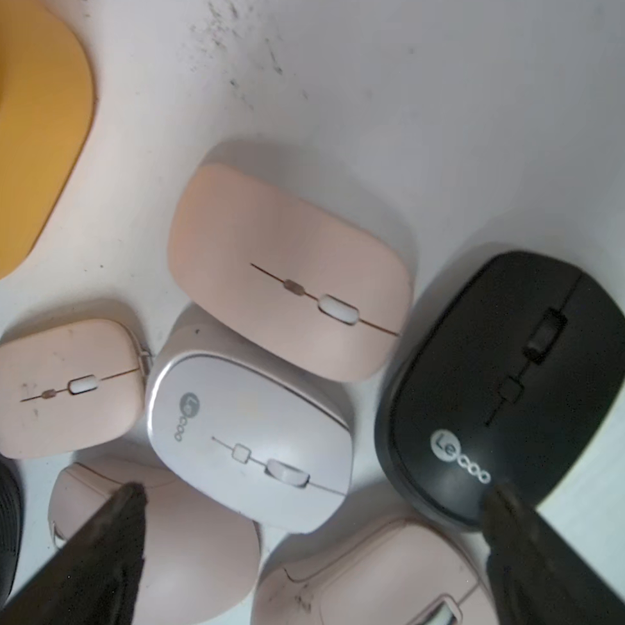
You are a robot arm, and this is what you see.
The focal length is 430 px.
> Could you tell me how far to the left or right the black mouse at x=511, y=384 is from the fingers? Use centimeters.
right: 6 cm
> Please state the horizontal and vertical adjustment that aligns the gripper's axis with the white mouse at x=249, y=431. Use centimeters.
left: 3 cm, then down: 4 cm
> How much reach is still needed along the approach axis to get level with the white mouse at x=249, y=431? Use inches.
2 in
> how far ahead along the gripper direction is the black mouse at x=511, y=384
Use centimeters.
4 cm
